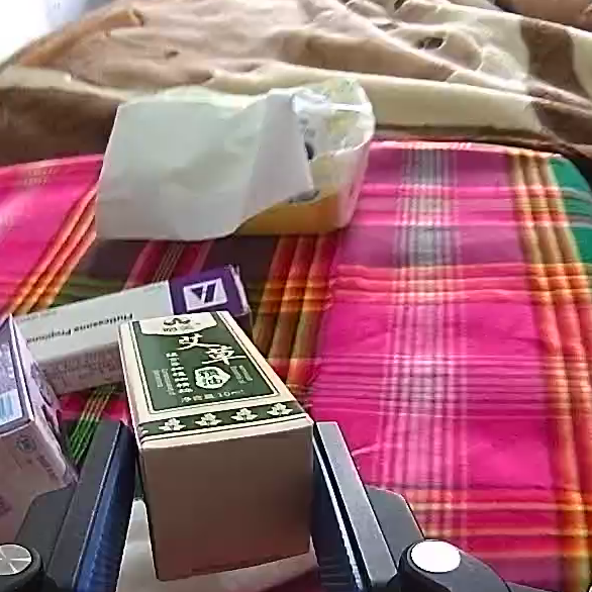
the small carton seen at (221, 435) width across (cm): 3
